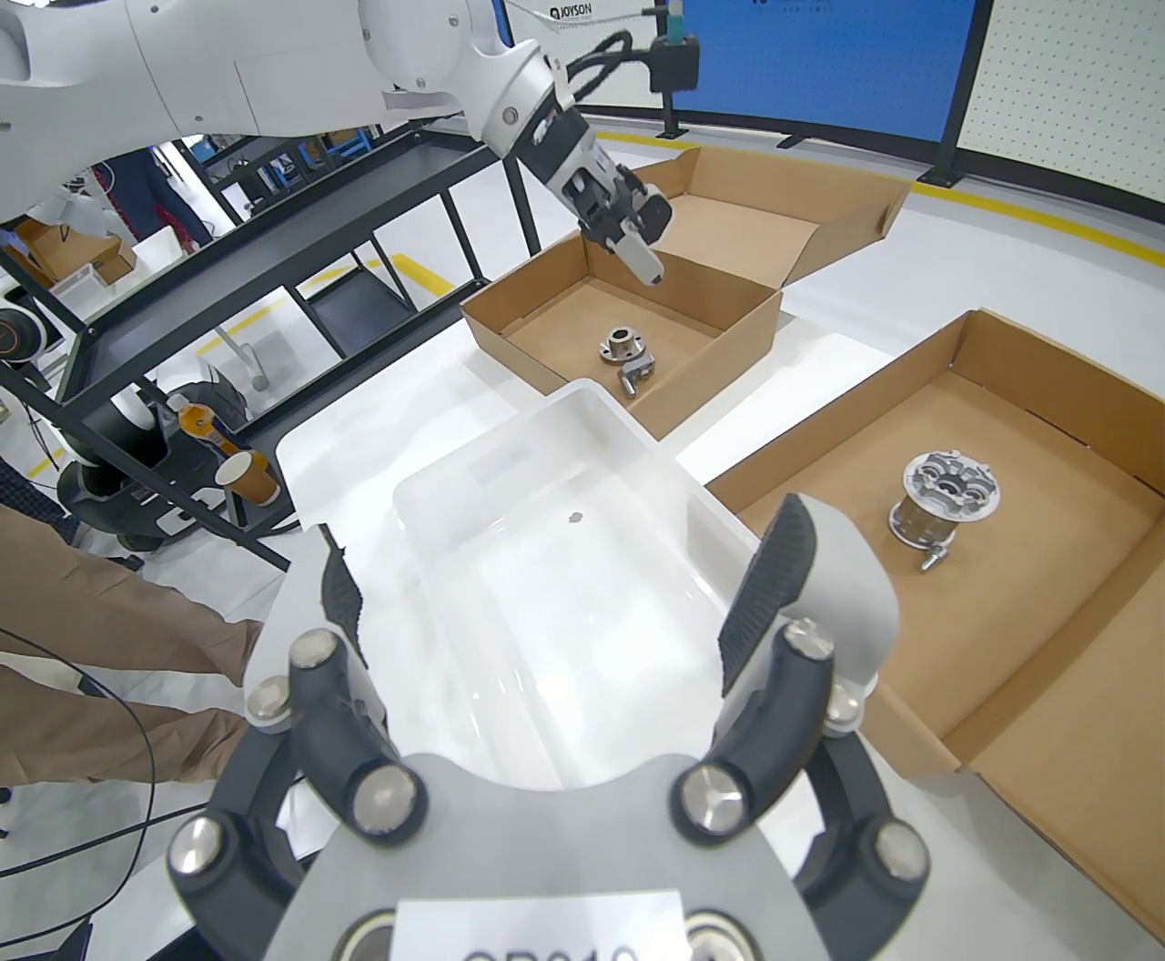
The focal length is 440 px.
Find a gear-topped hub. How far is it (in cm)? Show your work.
Position in the image: (947, 498)
Opposite edges: (897, 538), (979, 461)
Apparent size = √((979 - 897)² + (538 - 461)²) = 112 px
Actual size ≈ 7.6 cm
Depth = focal length · actual size / apparent size = 440 · 7.6 / 112 = 29.9 cm
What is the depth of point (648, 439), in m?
0.321
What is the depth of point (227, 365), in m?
2.204
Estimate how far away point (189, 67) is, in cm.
24.1
